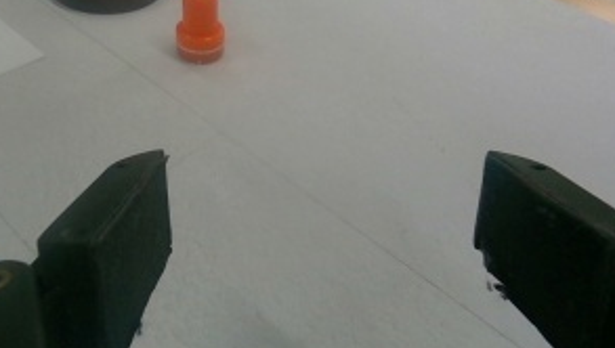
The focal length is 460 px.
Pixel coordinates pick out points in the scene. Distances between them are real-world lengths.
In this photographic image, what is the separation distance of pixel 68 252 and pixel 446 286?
148 mm

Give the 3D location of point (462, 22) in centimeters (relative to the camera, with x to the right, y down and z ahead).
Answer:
(10.7, -10.5, 31.7)

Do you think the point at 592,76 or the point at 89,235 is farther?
the point at 592,76

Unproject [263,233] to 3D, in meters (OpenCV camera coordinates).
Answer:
(-0.017, 0.023, 0.180)

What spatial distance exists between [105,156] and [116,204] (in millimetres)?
130

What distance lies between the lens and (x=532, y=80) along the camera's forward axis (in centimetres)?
28.2

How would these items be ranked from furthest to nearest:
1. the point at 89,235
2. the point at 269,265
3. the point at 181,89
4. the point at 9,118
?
the point at 181,89, the point at 9,118, the point at 269,265, the point at 89,235

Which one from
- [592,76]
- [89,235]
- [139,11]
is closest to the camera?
[89,235]

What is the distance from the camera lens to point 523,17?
0.335 metres

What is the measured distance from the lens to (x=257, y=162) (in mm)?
203

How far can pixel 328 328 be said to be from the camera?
0.523 feet

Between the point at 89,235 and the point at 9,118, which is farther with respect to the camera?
the point at 9,118

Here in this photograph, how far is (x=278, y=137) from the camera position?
0.215 m

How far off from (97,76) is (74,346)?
18.8cm

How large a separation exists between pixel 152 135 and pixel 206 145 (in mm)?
25

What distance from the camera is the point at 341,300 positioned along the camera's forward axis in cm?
16.7

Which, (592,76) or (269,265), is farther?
(592,76)

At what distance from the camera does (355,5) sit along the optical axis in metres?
0.309

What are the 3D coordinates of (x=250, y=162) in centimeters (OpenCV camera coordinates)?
(-2.5, -0.5, 20.3)

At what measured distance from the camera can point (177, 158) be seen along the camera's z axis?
7.74 inches

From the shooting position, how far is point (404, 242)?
189mm

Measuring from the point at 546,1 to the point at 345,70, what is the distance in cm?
20.7
